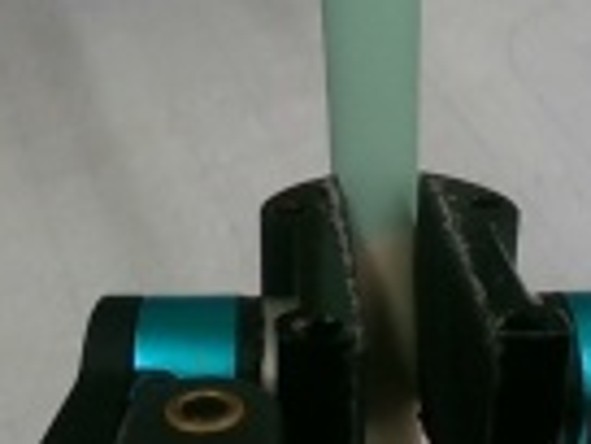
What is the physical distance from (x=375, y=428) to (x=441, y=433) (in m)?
0.02

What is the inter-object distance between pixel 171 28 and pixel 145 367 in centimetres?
26.0

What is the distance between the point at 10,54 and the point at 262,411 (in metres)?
0.28

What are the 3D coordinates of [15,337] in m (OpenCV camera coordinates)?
(-0.073, 0.030, 0.245)

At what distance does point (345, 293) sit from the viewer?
8.3 cm

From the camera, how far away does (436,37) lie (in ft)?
1.04

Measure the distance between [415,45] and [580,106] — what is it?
0.21 meters

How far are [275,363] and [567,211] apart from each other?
20.0 centimetres

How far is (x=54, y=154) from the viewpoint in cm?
29.1

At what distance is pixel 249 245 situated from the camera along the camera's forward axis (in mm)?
262

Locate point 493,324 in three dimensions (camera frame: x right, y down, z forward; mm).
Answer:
(16, 8, 76)

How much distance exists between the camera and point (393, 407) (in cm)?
10.5

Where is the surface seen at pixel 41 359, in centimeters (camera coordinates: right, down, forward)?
(-6.5, 3.5, 24.1)

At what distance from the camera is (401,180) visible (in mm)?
96

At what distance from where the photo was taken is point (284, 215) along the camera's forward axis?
9.5 cm

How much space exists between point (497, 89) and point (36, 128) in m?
0.15

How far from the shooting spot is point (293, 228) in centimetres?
9.3

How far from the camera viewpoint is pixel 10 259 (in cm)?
26.4
